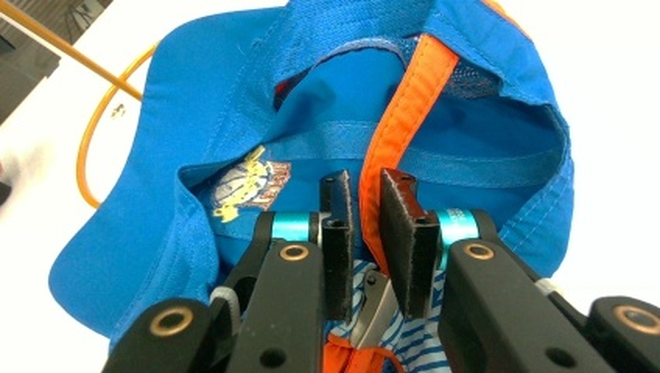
> Please compare the point at (343, 17) and the point at (214, 97) and say which is nearer to the camera.
Looking at the point at (343, 17) and the point at (214, 97), the camera sits closer to the point at (343, 17).
> Would the printed label at (243, 187) be more than 0.1 metres from the camera in this shot? (yes/no)
yes
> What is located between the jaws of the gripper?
An orange fabric strap
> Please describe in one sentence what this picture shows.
A robotic gripper with dark jaws is positioned over a blue fabric cap with orange trim, which lies on a white surface near a yellow-orange cable.
> I'd like the distance from the camera to the point at (231, 16). In meters, please.
The camera is separated from the point at (231, 16) by 0.170 metres.
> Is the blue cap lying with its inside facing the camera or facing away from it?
Inside facing the camera
